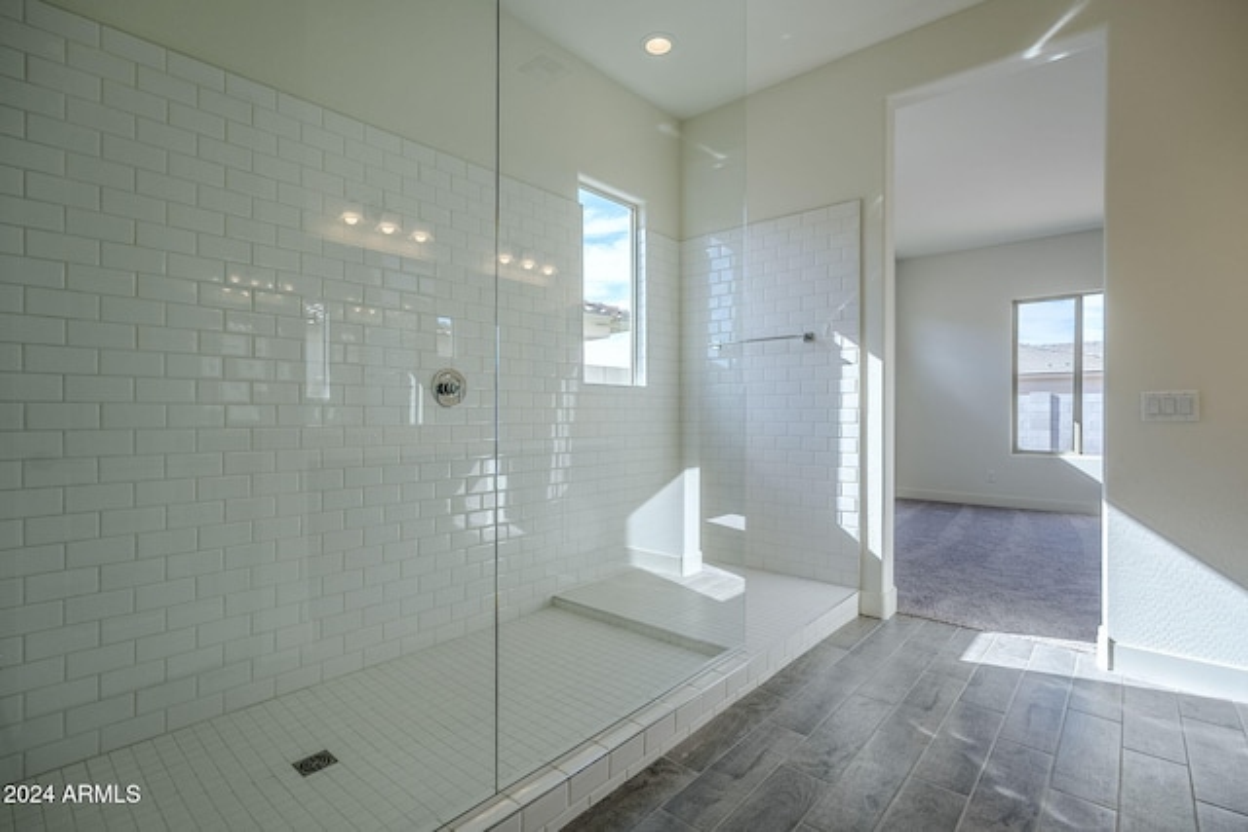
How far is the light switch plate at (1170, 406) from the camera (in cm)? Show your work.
Edge pixels: (1141, 405), (1200, 405)
Real span ~ 22.1 cm
Apparent span = 1200 - 1141 = 59 px
Focal length ~ 580 px
Depth = focal length * real span / apparent span = 580 * 22.1 / 59 = 217.3 cm
